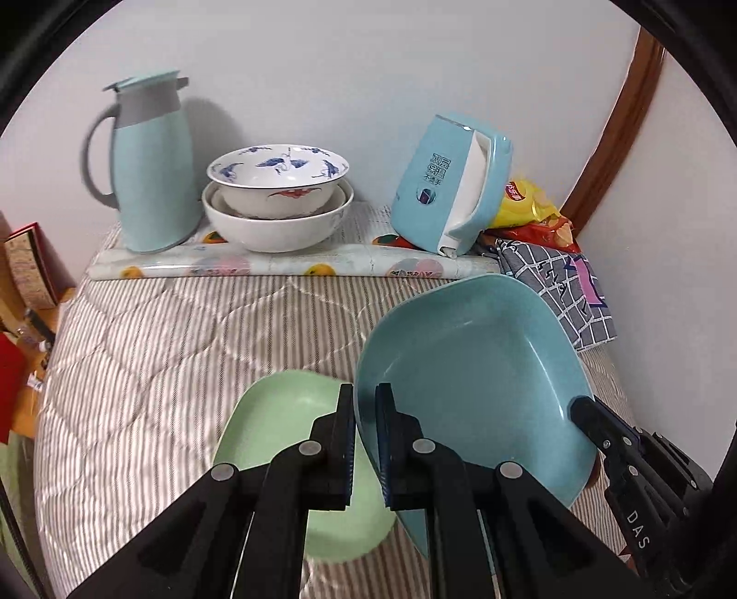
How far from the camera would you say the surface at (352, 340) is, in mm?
~301 mm
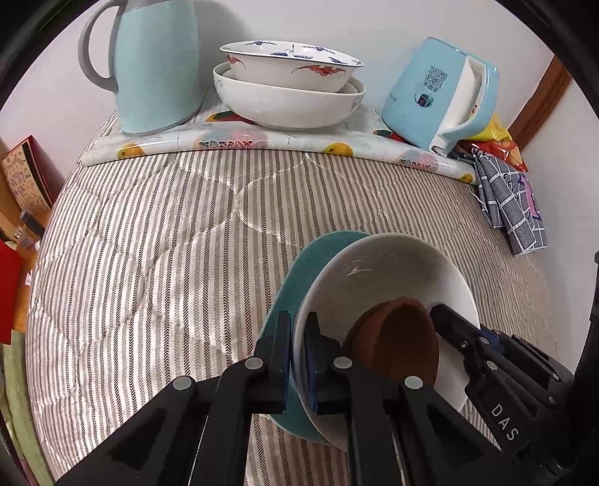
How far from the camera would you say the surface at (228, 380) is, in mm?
~68 mm
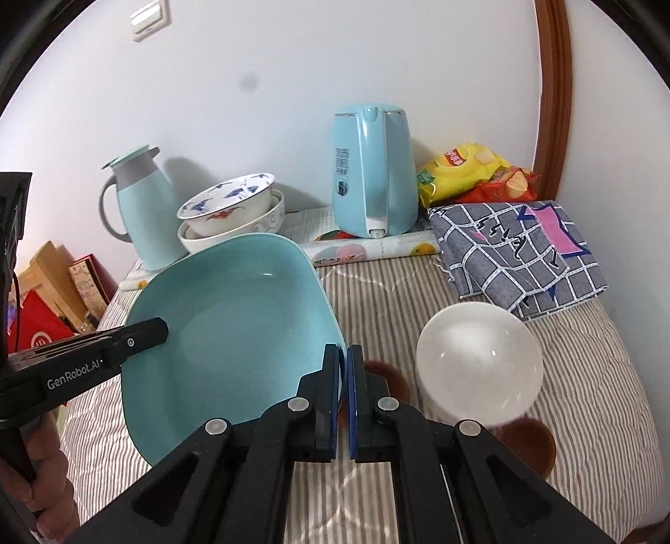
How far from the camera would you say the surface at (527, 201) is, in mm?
~324 mm
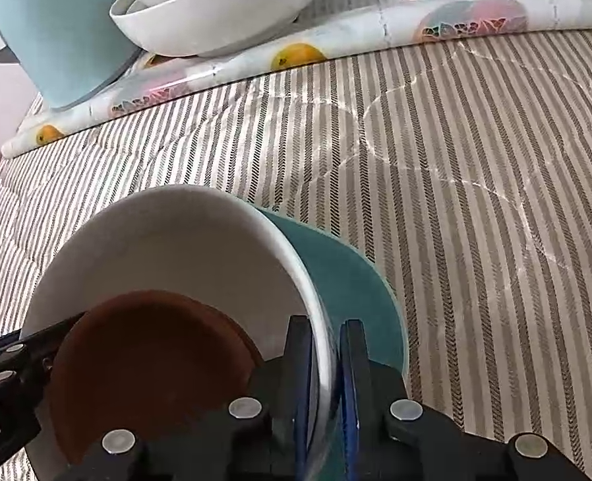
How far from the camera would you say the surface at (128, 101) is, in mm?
~297 mm
